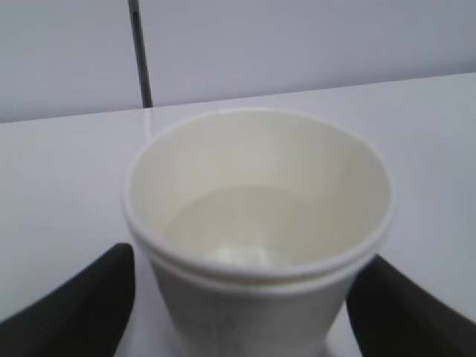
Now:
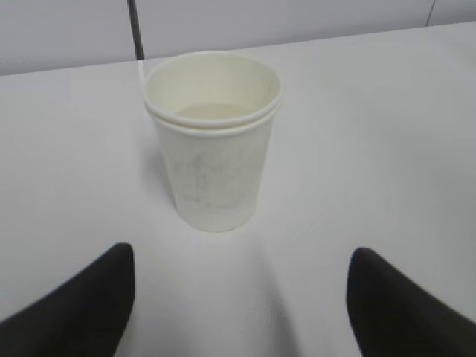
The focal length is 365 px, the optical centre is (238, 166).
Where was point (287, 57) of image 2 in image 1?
[330, 107]
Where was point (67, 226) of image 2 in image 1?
out of view
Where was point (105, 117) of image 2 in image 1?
[90, 188]
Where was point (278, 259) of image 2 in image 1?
out of view
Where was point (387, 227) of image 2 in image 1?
out of view
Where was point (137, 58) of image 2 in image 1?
[143, 105]
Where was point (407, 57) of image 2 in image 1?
out of view
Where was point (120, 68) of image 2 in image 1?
[121, 118]
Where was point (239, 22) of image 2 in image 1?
[270, 65]
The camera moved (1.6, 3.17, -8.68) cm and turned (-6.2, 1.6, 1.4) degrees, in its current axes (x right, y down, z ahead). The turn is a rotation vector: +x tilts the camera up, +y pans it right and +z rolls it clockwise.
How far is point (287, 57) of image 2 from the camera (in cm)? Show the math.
Match in image 1: (330, 107)
Lens distortion: small
Without the rotation = (330, 107) rotated by (6.2, -1.6, -1.4) degrees = (319, 64)
Parallax in x = 319 - 287 = 32 px
Pixels from centre = 319 - 238 = 81 px
Depth = (focal length * move right - pixels from centre * move ahead) / parallax = (365 * 1.6 - 81 * (-8.68)) / 32 = (584 - (-703.08)) / 32 = 1287.08 / 32 = 40.2 cm
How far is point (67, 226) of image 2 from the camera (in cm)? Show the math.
Match in image 1: out of view, so can't triangulate
Depth by eye: about 21.5 cm
